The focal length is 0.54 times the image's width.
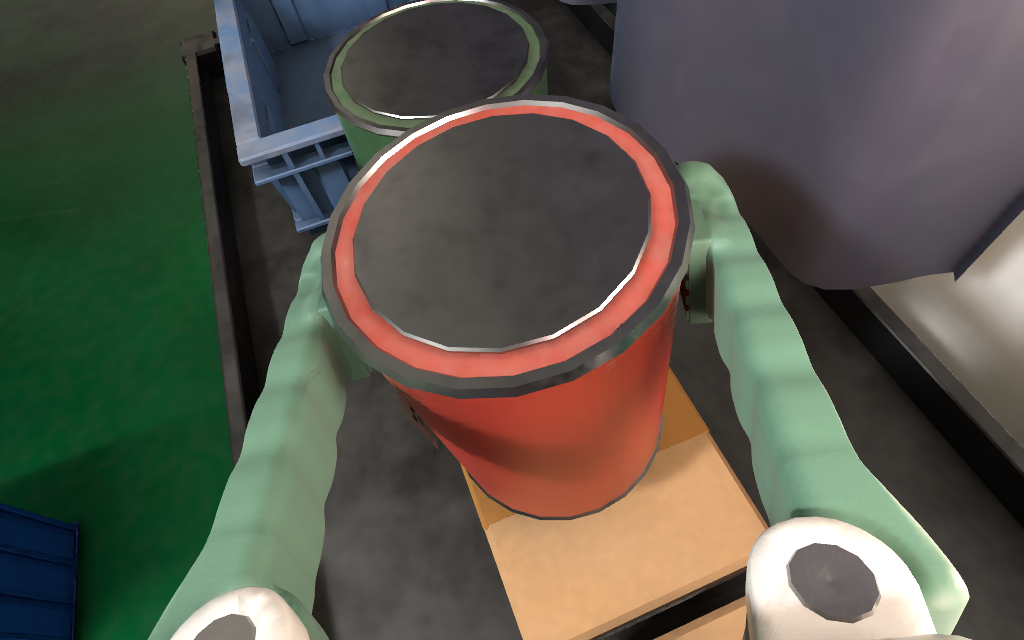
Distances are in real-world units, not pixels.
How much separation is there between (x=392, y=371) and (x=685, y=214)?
0.244 ft

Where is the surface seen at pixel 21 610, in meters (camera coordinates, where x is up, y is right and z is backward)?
(-0.554, -0.935, -1.074)

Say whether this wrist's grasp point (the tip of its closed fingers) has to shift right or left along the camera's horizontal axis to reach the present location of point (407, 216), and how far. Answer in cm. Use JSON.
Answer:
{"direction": "left", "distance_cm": 2.7}

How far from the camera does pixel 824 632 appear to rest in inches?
2.39

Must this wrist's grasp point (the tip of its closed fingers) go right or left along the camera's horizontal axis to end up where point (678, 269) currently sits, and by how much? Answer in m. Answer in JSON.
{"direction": "right", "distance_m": 0.035}

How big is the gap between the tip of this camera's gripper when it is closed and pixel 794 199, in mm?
134

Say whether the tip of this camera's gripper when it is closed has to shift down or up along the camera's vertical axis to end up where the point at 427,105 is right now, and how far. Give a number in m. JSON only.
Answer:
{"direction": "up", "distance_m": 0.075}

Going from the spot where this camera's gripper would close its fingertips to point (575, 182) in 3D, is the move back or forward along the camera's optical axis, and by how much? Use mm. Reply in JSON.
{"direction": "back", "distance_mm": 38}

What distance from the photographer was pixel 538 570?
252 millimetres

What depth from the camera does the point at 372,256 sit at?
0.137m

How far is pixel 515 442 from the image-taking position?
145mm

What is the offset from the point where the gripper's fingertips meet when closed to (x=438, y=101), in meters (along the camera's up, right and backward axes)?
(0.077, -0.034, -0.081)

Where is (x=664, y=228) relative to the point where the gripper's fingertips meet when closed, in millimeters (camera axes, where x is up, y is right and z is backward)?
(-2, 34, 47)

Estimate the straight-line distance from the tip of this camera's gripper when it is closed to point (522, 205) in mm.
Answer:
39

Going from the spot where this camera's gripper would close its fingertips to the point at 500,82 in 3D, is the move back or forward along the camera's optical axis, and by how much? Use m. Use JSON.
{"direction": "forward", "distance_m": 0.084}

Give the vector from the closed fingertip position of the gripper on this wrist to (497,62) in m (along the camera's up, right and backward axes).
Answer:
(0.100, -0.008, -0.093)

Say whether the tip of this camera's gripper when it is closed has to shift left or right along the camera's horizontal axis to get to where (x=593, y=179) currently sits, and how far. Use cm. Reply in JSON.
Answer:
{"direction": "right", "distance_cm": 1.9}

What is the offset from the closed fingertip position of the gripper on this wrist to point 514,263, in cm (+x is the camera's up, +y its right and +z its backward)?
(-1.0, 0.0, 4.7)

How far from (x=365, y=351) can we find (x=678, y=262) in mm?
71

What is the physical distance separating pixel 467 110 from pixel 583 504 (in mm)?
143
